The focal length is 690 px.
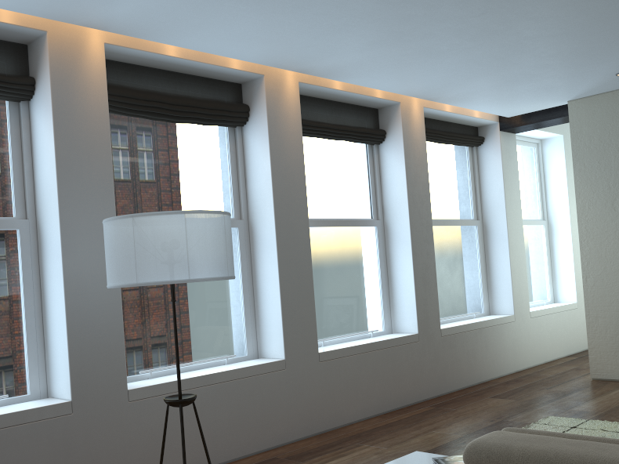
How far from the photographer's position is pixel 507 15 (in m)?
4.77

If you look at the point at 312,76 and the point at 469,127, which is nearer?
the point at 312,76

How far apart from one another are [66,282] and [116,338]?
503 mm

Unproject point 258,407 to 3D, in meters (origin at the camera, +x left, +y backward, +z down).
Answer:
(0.39, -5.35, 1.37)

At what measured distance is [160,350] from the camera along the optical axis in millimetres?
5154

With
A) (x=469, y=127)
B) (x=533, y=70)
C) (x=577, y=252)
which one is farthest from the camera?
(x=577, y=252)

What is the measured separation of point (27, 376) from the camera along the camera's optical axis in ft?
14.5

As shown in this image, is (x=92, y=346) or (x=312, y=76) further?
(x=312, y=76)

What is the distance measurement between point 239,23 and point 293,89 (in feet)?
4.85

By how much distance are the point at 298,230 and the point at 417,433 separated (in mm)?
1919

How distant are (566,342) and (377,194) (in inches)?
153

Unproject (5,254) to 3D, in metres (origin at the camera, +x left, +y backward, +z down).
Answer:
(1.94, -4.41, 0.14)

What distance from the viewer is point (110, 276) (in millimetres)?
3629

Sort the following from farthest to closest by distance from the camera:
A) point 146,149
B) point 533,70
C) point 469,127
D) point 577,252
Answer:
point 577,252, point 469,127, point 533,70, point 146,149

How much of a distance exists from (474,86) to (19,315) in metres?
4.49

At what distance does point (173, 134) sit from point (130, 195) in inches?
25.6

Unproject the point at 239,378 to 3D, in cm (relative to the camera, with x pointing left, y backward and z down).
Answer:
(53, -524, 111)

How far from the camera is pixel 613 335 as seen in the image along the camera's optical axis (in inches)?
285

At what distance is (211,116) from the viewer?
5.60 m

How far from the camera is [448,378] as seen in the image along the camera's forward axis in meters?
7.22

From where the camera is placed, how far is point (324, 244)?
6548 millimetres

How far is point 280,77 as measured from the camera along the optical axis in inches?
231

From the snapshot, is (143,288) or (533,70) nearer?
(143,288)
